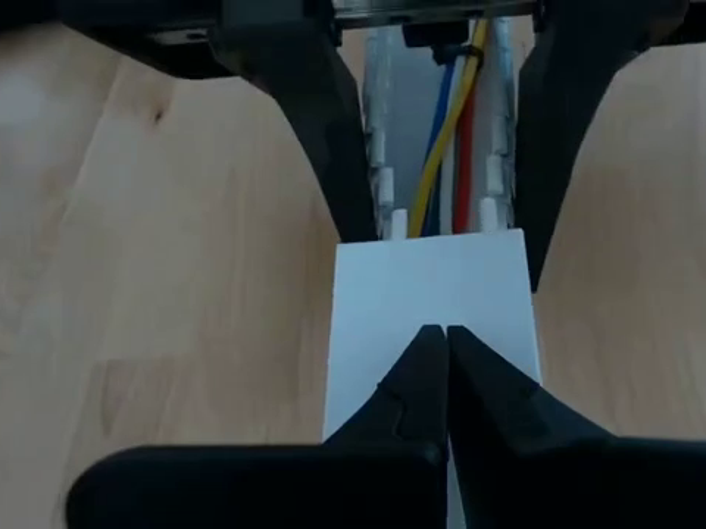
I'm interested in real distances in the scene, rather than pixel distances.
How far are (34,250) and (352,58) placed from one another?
7.02 inches

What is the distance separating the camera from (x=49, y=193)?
0.834 feet

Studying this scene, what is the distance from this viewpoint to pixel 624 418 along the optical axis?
13.6cm

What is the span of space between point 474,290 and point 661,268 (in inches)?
3.22

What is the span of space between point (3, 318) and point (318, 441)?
0.523ft

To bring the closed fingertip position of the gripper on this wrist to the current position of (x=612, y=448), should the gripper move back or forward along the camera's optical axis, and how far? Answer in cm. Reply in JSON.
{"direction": "back", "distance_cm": 7.2}

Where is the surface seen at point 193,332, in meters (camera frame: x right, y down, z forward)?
(-0.061, 0.027, 0.191)

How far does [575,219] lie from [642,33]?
75 millimetres

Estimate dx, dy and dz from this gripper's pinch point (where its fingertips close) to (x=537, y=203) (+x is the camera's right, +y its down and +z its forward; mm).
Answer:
(29, -35, 16)

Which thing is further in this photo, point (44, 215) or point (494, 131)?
point (44, 215)

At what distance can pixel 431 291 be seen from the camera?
11.8cm

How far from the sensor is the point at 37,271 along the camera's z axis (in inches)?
9.07

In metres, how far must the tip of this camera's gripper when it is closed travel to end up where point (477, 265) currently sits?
0.025

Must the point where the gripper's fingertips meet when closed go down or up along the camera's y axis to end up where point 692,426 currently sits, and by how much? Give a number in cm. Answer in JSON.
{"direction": "down", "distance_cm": 2.8}

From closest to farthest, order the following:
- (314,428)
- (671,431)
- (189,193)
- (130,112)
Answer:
1. (671,431)
2. (314,428)
3. (189,193)
4. (130,112)

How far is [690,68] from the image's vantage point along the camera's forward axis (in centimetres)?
18.5

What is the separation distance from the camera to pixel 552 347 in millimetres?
151

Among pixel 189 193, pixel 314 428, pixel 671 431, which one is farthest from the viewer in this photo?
pixel 189 193

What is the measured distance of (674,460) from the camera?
1.32 inches

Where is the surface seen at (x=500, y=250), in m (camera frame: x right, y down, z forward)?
(0.038, -0.004, 0.120)

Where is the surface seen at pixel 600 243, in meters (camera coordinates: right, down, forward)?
(0.087, -0.008, 0.162)

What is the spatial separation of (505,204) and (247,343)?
0.107 metres

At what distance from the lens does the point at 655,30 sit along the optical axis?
107 millimetres

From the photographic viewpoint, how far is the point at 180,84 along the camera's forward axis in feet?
0.880

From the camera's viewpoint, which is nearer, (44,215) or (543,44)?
(543,44)

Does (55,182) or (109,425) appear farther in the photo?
(55,182)

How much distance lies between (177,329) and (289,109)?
11.2 centimetres
